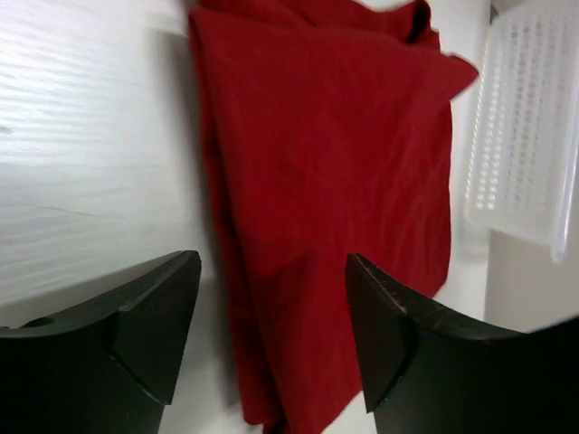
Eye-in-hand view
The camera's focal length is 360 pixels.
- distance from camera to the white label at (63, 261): White label not visible.
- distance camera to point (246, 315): 16.8 centimeters.
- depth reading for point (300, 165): 17.9 centimeters.
